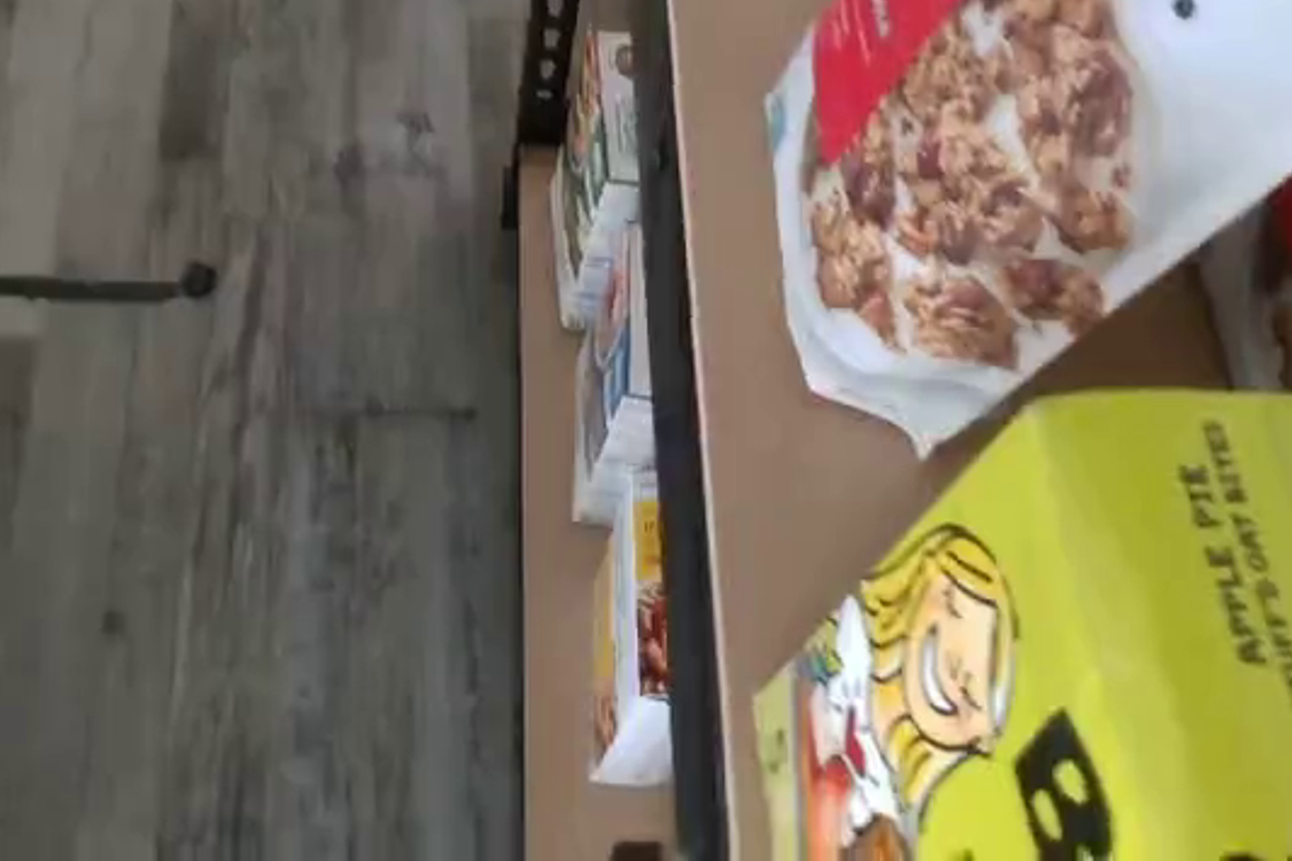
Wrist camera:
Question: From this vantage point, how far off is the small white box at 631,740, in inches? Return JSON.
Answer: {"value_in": 33.6}

